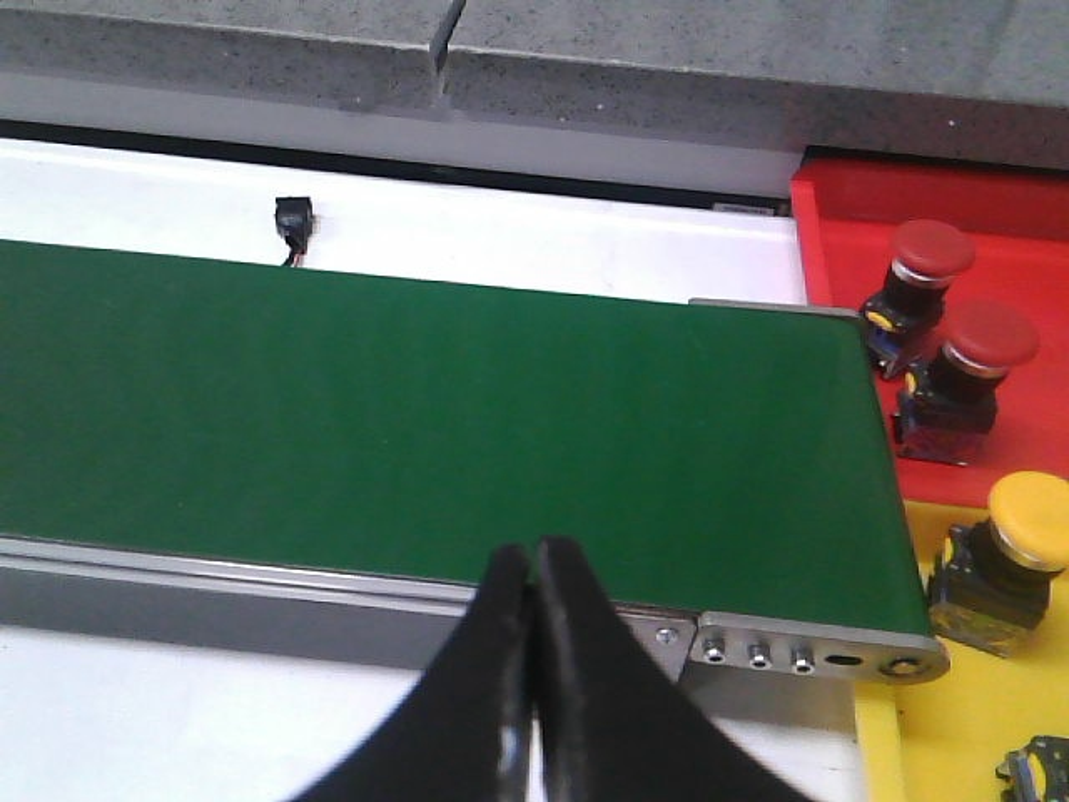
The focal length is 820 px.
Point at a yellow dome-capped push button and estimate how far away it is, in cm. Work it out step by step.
Position in the image: (1029, 500)
Endpoints: (1028, 472), (1028, 567)
Apparent size = 567 - 472 = 95 px
Real size ≈ 3.4 cm
Depth = focal length × real size / apparent size = 820 × 3.4 / 95 = 29.3 cm
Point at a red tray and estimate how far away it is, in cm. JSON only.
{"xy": [852, 201], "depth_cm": 51.5}
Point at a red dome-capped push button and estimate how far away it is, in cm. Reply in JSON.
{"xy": [932, 249], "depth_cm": 38.5}
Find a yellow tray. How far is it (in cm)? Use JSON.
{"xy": [932, 739], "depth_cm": 31.0}
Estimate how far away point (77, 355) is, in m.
0.33
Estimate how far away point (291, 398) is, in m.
0.32
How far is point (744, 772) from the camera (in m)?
0.06
